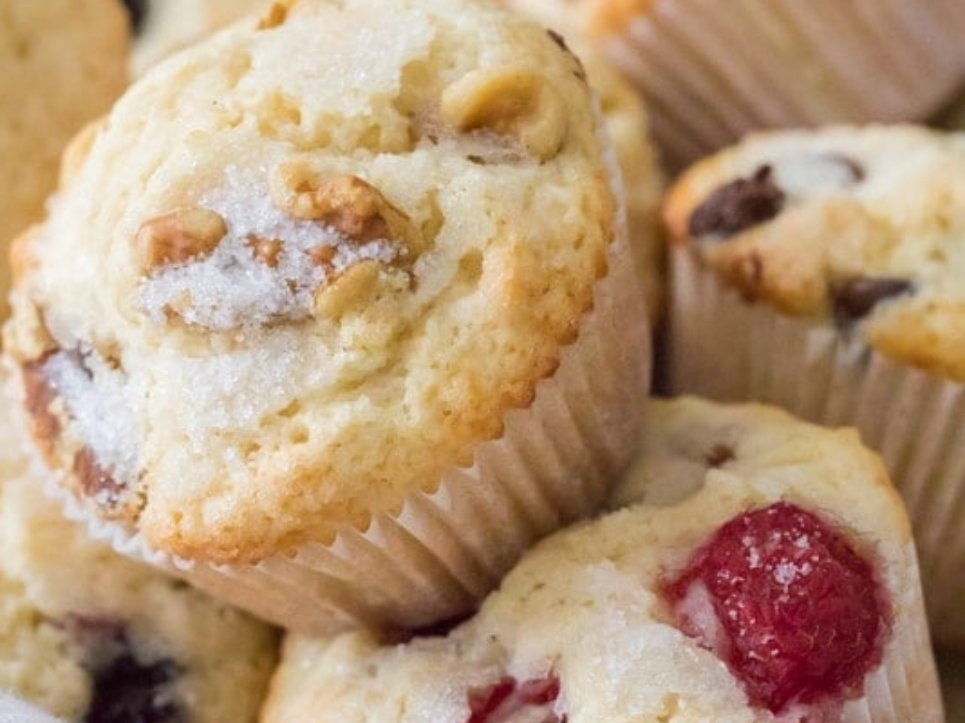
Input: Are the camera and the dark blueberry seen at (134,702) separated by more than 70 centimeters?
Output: no
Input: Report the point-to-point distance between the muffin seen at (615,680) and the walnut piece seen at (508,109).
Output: 5.9 centimeters
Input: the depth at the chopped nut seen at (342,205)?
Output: 28.5 centimeters
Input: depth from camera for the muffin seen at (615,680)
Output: 28.9 centimeters
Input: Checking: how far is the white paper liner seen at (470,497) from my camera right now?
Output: 29.6 centimeters
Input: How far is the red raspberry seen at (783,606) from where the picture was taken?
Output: 28.6 centimeters
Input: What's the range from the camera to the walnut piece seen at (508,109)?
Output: 29.7 centimeters
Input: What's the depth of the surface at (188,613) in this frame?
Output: 32.6 centimeters
